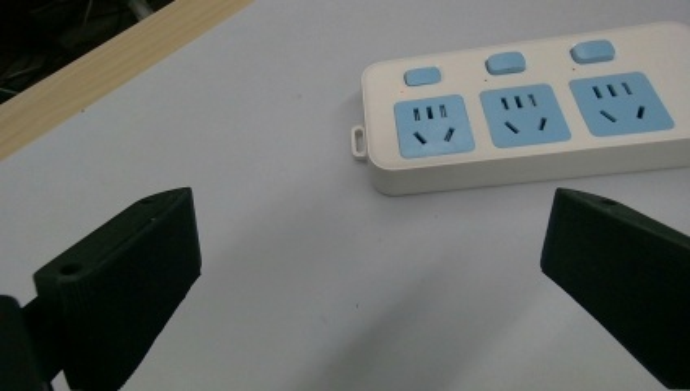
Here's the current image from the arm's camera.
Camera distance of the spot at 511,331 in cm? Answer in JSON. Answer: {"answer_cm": 15.2}
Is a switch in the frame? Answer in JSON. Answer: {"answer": true}
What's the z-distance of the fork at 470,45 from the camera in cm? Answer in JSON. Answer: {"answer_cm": null}
